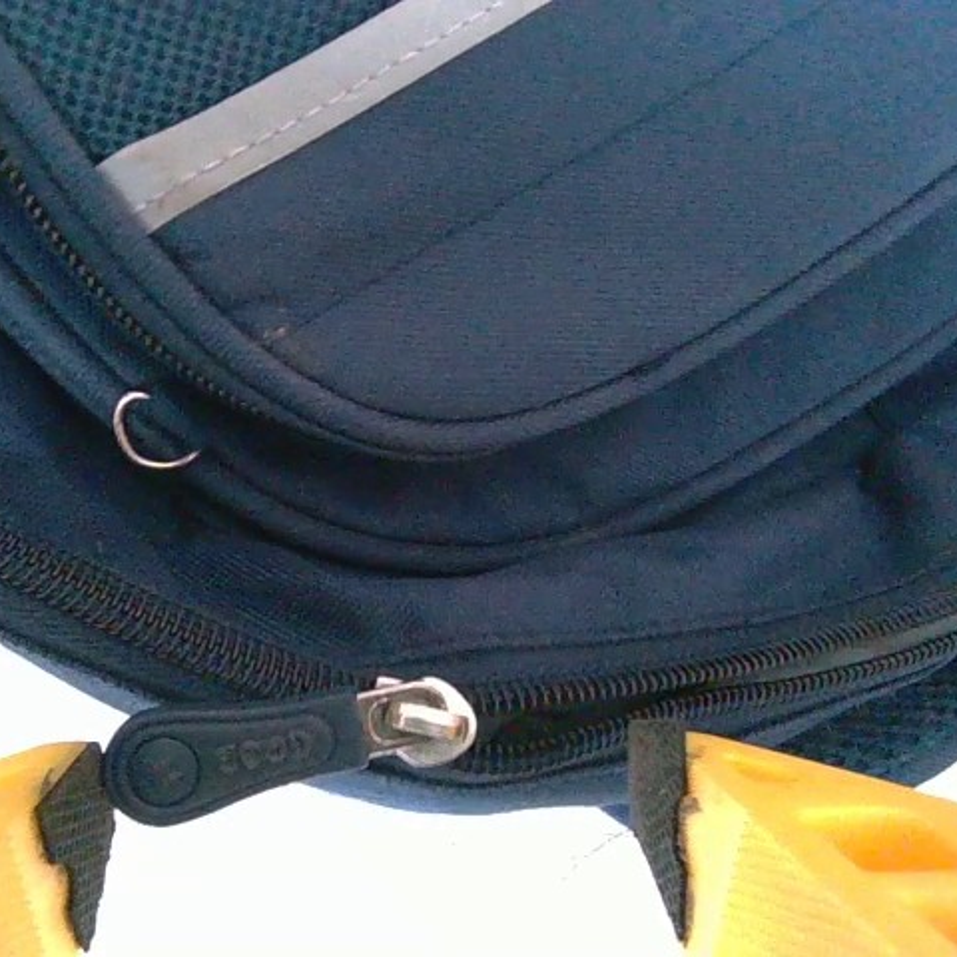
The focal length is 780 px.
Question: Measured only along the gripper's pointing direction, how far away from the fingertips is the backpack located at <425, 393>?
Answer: about 40 mm

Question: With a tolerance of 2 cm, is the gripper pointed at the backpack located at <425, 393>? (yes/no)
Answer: no

